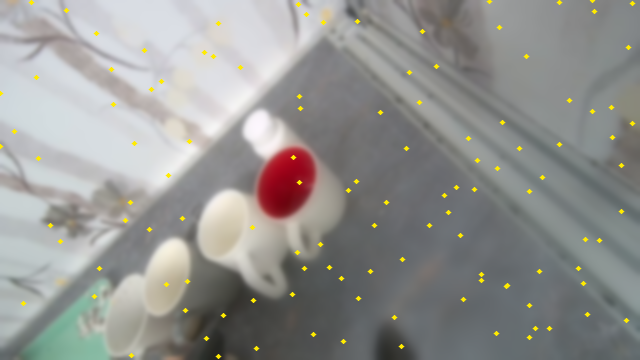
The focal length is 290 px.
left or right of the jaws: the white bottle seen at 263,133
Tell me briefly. I'm going with left.
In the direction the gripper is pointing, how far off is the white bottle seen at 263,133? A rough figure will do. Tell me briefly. 252mm.
